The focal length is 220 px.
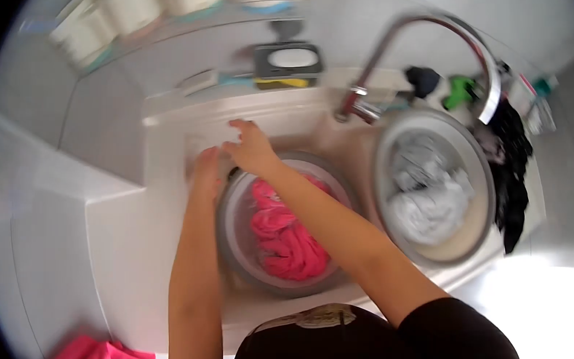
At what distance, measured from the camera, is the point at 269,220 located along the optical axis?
59.4 centimetres

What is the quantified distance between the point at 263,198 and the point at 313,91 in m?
0.311

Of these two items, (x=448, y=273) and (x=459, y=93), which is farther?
(x=459, y=93)

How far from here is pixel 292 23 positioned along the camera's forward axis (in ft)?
1.103

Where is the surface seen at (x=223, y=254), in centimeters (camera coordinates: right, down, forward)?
(-16.1, 18.5, 51.9)

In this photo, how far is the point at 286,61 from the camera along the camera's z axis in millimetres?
386

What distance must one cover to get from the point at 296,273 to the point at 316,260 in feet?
0.208

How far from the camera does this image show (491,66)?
156 millimetres

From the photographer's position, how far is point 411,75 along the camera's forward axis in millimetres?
519

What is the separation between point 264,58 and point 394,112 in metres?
0.314

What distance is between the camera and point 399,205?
0.427 metres

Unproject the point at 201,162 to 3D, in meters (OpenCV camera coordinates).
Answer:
(-0.169, -0.035, 0.416)

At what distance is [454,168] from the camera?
18.33 inches

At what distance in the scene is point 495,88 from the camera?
6.62 inches

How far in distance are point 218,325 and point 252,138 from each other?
30.6cm

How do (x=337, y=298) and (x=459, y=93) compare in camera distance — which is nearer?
(x=337, y=298)

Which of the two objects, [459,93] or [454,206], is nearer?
[454,206]

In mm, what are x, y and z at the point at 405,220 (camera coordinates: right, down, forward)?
(248, 86, 420)

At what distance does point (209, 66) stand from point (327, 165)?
461 mm

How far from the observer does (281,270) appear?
56.2 centimetres

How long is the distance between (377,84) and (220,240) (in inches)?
20.90
